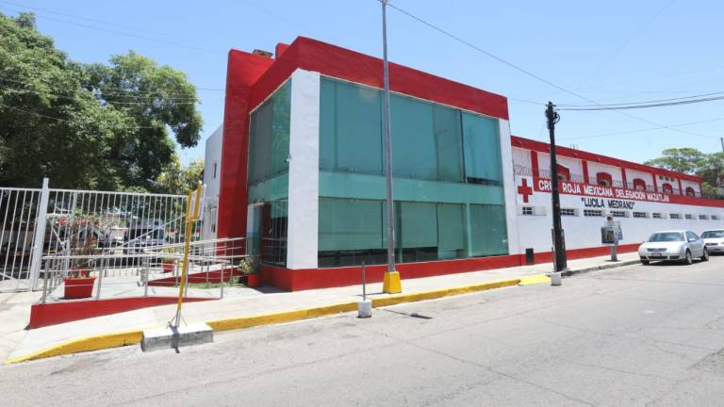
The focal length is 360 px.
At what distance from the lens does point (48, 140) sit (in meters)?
14.4

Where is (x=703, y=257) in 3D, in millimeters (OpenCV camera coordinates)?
(16750, 2657, 17703)

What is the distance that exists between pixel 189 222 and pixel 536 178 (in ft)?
58.0

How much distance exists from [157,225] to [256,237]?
3358mm

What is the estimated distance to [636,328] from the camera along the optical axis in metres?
6.21

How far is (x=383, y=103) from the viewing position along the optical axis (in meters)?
13.4

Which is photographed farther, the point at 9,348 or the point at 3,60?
the point at 3,60

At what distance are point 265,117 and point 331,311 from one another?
27.9 feet

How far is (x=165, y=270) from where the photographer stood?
41.9 feet

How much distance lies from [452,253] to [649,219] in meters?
20.6

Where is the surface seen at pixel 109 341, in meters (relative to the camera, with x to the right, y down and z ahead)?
(-4.23, 2.32, 6.06)

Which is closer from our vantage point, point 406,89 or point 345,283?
point 345,283

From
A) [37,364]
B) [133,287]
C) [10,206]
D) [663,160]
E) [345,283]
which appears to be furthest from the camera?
[663,160]

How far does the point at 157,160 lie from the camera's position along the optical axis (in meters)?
21.2

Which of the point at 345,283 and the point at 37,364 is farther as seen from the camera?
the point at 345,283

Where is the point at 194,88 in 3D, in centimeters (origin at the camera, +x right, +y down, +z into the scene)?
(-1058, -730, 2283)

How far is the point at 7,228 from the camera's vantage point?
56.3 ft

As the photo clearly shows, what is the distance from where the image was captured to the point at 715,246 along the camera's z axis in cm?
2083

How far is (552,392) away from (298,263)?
25.9ft

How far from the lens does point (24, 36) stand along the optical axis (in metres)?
16.6

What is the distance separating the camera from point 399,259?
1288cm

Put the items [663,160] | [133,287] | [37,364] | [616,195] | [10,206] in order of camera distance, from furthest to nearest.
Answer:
[663,160]
[616,195]
[10,206]
[133,287]
[37,364]

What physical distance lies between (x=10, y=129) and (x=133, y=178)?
576 centimetres
